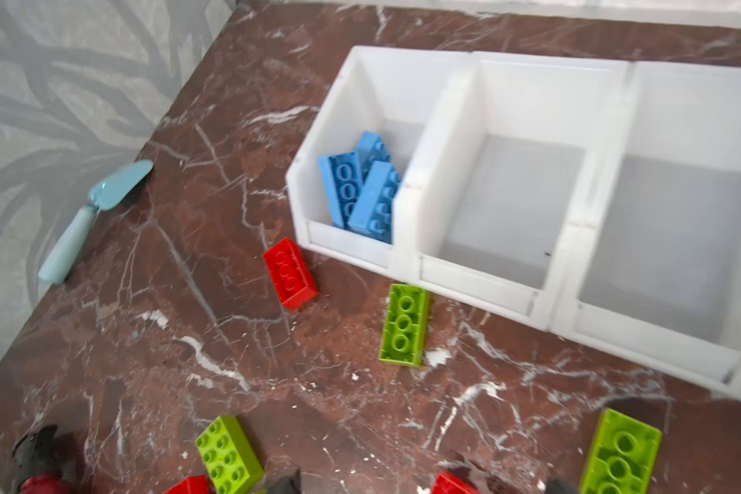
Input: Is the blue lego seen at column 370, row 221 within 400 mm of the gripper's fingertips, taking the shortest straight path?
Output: yep
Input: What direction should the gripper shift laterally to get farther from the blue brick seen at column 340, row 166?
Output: right
